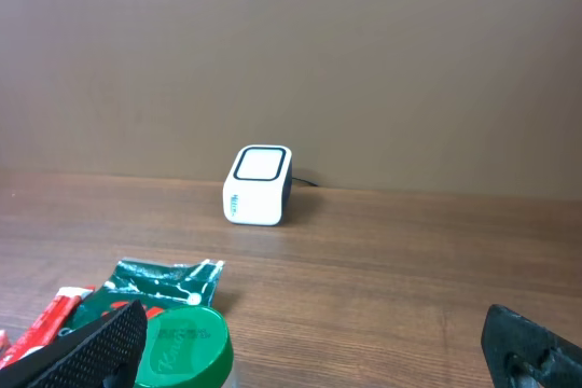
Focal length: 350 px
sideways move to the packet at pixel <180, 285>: 0.142 m to the left
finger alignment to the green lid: 0.079 m to the left, 0.112 m down
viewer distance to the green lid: 0.215 m
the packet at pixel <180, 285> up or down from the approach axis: down
